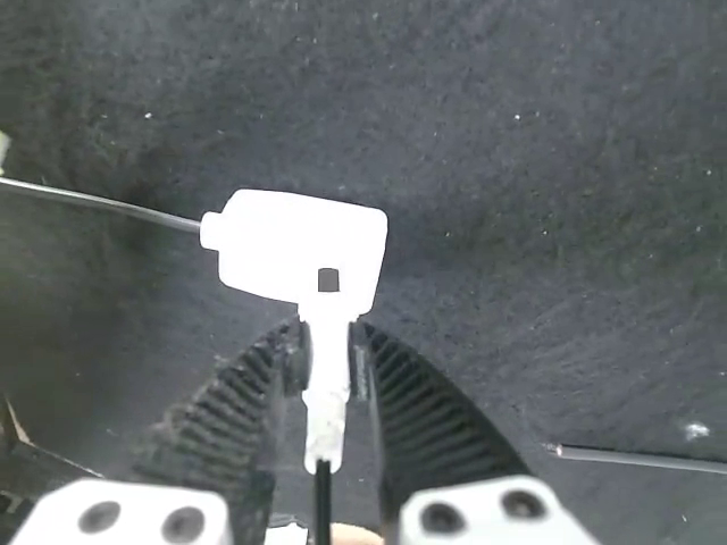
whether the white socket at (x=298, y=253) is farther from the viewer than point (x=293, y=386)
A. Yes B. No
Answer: A. Yes
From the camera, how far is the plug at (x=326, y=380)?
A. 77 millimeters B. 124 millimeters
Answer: B. 124 millimeters
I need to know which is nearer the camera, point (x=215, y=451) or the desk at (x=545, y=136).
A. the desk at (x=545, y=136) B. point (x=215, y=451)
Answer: B. point (x=215, y=451)
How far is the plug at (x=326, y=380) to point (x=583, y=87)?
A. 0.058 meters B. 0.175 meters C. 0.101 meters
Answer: C. 0.101 meters
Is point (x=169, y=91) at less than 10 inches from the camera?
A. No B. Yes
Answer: B. Yes
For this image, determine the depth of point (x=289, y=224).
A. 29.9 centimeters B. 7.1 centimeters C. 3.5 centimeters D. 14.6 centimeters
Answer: D. 14.6 centimeters
